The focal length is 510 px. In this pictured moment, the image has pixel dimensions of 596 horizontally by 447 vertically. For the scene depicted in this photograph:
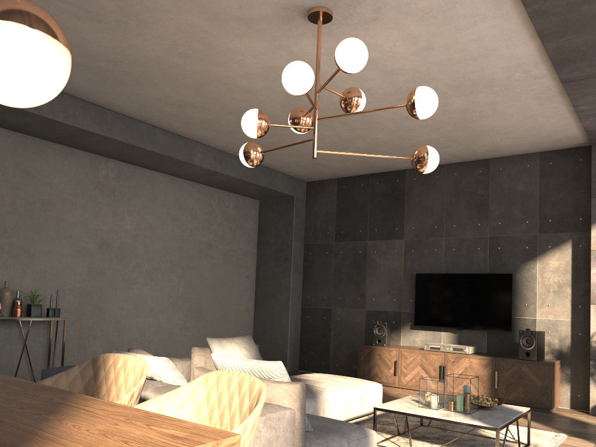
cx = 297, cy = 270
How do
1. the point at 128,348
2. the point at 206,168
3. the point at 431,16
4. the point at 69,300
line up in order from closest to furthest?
the point at 431,16 → the point at 128,348 → the point at 69,300 → the point at 206,168

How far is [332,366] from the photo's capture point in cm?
783

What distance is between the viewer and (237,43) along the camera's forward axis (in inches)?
156

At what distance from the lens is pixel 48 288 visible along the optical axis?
569 cm

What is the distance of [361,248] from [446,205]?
1406 millimetres

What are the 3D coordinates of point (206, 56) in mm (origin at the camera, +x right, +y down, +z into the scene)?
(-746, -1745, 4183)

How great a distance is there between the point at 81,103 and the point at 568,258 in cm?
565

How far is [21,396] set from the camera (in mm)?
1572

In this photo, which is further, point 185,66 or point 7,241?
point 7,241

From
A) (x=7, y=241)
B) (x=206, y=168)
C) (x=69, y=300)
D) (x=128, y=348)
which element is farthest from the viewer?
(x=206, y=168)

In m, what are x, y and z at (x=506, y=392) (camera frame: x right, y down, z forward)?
(2.36, 1.38, 5.83)

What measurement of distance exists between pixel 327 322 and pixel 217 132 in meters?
3.36

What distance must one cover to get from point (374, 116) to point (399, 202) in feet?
7.24

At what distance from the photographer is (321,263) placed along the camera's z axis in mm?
8093

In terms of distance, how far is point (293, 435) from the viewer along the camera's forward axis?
2461mm

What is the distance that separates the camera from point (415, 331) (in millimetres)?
7080

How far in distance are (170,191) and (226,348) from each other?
348cm

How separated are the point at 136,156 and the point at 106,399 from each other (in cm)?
457

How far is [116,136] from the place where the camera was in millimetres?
5545

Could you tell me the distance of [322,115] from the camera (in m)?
5.39

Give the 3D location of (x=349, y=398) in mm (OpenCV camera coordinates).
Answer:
(451, 1124, 4500)

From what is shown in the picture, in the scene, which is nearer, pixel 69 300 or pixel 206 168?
pixel 69 300

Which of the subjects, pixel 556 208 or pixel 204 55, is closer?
pixel 204 55
